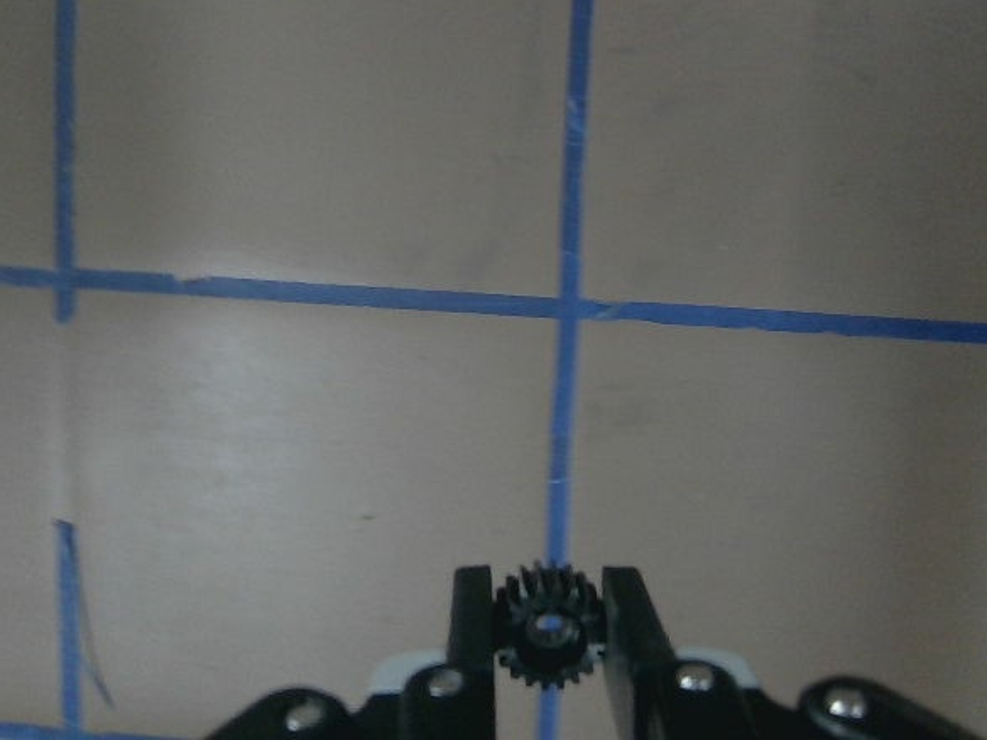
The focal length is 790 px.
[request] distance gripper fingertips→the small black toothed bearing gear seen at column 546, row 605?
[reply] 0.9 inches.
